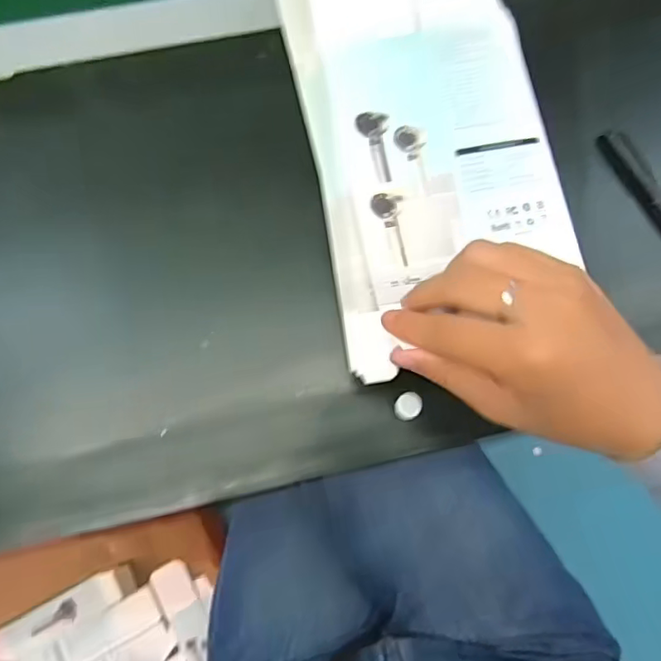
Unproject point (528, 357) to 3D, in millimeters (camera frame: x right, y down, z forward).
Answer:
(79, 11, 224)

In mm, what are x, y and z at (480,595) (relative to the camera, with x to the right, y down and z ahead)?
(112, 199, 428)

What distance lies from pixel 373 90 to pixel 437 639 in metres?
0.385

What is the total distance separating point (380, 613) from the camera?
1.459 feet

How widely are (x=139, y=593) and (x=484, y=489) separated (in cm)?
75.2

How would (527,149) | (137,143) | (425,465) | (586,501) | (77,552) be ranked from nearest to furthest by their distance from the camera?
(527,149), (137,143), (425,465), (586,501), (77,552)

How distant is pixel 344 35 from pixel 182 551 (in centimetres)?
86.9

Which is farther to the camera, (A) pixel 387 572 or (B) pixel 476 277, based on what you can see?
(A) pixel 387 572

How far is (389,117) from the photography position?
31.6 centimetres

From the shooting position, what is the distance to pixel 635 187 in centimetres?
37.4

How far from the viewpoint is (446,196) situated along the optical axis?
0.306 metres

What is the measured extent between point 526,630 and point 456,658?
56mm

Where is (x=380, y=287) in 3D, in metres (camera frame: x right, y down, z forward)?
(0.026, -0.022, 0.291)

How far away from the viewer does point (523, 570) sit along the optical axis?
1.425 ft

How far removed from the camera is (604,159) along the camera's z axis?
380 millimetres

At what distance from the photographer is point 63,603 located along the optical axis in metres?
0.940

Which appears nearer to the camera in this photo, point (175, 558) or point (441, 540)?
point (441, 540)

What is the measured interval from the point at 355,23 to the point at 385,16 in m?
0.019

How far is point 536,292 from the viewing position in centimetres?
22.8

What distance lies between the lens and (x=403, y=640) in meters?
0.418

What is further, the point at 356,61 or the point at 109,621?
the point at 109,621

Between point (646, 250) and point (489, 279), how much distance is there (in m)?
0.200

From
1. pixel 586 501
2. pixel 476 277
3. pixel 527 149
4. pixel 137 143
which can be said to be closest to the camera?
pixel 476 277
